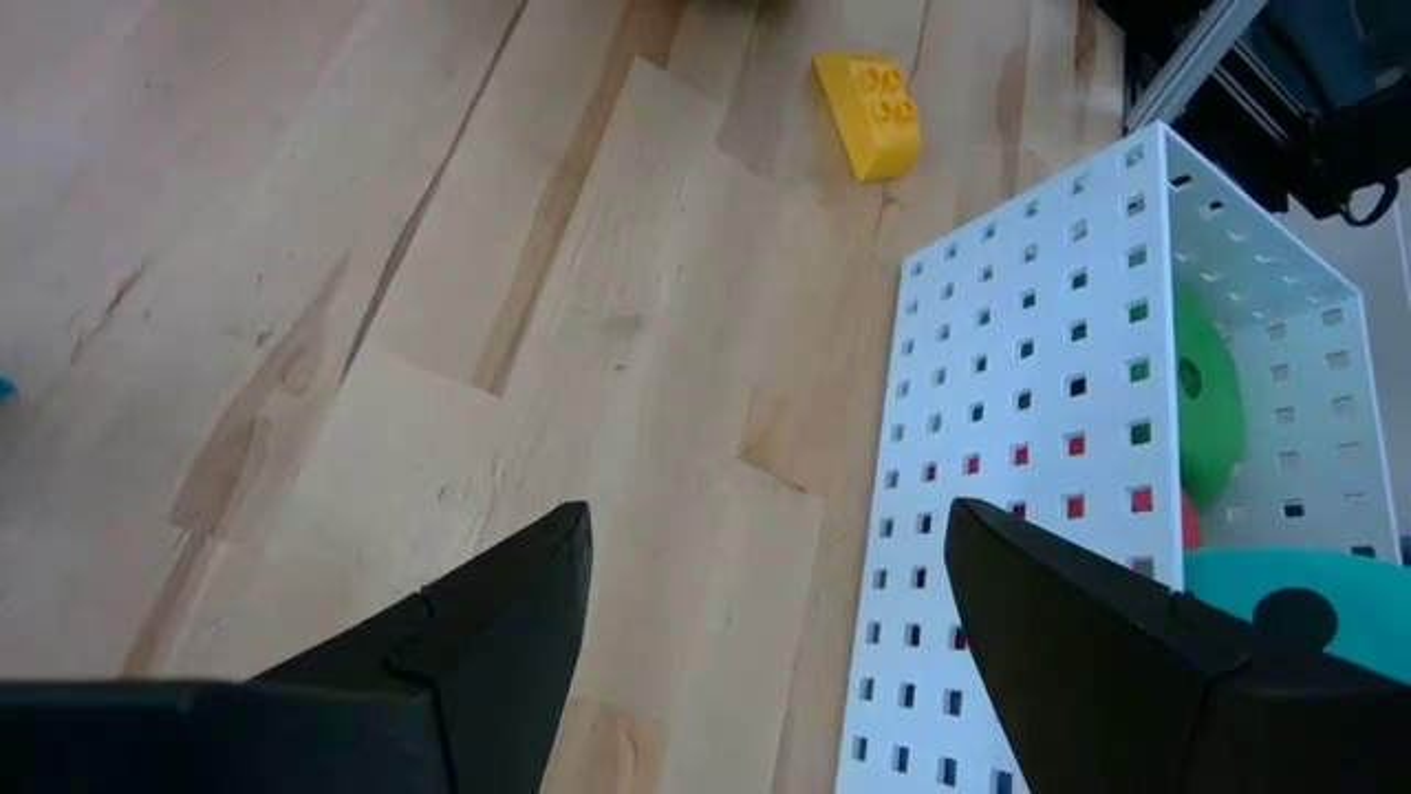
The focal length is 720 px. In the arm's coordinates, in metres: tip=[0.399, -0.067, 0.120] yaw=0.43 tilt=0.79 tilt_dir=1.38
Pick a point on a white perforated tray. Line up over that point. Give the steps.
White perforated tray: pixel (1037, 420)
Going straight down, the gripper lands at: (528, 564)
Offset right in the image ≈ 0.144 m
Offset up in the image ≈ 0.047 m
Image right, in the arm's axes = (cos(yaw), sin(yaw)) = (cos(0.43), sin(0.43)) = (0.909, 0.417)
Image up, in the arm's axes = (-sin(yaw), cos(yaw)) = (-0.417, 0.909)
Move = offset right × image right + offset up × image up = 0.144 × (0.909, 0.417) + 0.047 × (-0.417, 0.909) = (0.111, 0.103) m
Goal = tip + move = (0.399, -0.067) + (0.111, 0.103) = (0.510, 0.036) m
Length of the move = √(0.111² + 0.103²) = 0.151 m
Lined up to begin with (within 0.02 m)? 0.151 ≥ 0.02, so no
